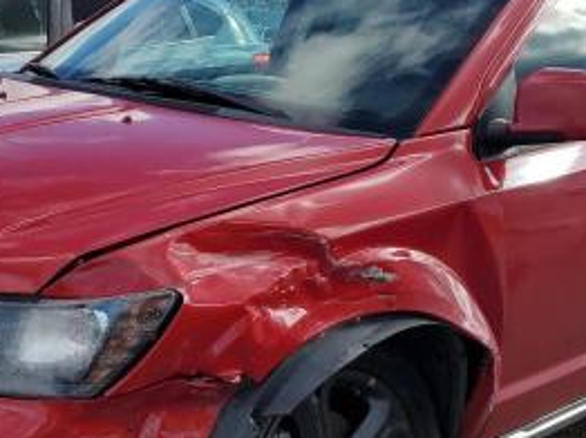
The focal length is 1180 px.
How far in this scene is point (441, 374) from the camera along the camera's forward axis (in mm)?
2803

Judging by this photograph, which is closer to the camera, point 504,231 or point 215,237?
point 215,237

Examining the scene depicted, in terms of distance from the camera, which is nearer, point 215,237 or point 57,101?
point 215,237

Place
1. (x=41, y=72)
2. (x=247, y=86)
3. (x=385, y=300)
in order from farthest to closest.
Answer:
(x=41, y=72)
(x=247, y=86)
(x=385, y=300)

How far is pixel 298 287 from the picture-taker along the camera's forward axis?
238 cm

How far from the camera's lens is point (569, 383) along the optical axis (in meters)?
3.33

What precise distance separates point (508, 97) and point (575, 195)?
35 centimetres

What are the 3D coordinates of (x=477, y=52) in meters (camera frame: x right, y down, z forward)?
(0.46, -0.42, 2.97)

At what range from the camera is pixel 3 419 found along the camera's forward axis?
2.04 meters

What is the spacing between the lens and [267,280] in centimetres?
231

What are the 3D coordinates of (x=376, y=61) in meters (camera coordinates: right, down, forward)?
(0.21, -0.40, 3.03)

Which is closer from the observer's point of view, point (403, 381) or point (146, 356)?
point (146, 356)

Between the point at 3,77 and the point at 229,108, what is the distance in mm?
1003

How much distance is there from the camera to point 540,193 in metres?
3.02

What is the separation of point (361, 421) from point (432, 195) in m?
0.55

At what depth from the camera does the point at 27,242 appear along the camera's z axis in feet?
7.03

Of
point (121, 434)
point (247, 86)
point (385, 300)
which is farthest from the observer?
point (247, 86)

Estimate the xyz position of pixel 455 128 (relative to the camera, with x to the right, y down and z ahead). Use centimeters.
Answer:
(39, -22, 285)

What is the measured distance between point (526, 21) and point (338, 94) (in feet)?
1.82

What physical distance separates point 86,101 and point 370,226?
949 mm

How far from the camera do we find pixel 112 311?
6.93 ft

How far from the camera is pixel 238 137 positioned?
2.69 meters

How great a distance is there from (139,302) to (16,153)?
60 centimetres
